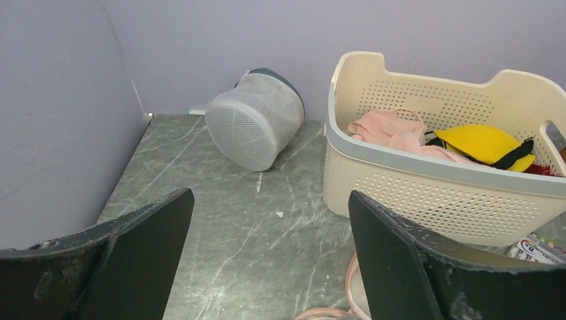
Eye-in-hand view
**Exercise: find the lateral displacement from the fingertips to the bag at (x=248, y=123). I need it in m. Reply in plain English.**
Measured left/right from the fingertips, the bag at (x=248, y=123) sits 0.054 metres left.

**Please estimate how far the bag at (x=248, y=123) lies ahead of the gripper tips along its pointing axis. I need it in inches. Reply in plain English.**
Along where the gripper points, the separation between its tips and the bag at (x=248, y=123) is 11.1 inches.

